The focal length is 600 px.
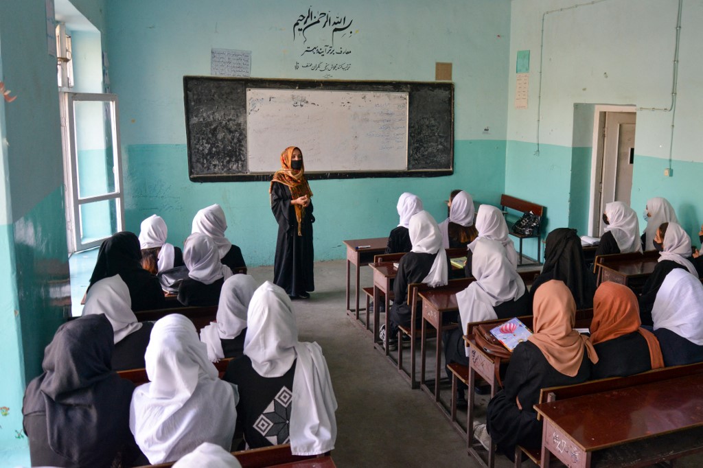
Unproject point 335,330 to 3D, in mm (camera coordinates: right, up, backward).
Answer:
(-145, -868, -5410)

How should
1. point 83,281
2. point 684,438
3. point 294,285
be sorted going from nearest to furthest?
point 684,438 < point 83,281 < point 294,285

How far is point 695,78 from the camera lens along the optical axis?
17.4 ft

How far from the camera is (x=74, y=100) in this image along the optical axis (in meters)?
4.64

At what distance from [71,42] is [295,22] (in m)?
2.57

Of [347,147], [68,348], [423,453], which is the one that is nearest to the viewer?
[68,348]

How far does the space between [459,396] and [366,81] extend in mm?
4613

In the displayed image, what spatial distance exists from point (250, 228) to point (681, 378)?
5.41m

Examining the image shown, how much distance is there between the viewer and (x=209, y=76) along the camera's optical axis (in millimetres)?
6938

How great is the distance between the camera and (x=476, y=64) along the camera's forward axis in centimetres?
795

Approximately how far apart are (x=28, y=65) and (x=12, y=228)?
33.7 inches

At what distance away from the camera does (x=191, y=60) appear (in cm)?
688

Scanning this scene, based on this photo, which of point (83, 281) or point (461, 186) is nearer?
point (83, 281)

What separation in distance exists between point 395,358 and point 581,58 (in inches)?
163

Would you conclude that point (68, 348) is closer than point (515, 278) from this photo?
Yes

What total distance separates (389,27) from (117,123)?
3770 mm

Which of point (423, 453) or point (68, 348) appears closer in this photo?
point (68, 348)

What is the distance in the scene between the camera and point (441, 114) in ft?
26.0

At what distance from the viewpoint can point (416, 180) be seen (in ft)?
26.1

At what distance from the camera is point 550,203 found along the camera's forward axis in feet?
24.2

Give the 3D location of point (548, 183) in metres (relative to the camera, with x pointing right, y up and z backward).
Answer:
(2.42, 0.62, -7.41)

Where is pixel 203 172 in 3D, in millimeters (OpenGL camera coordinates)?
(-1752, 728, -7121)

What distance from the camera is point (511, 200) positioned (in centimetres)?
809
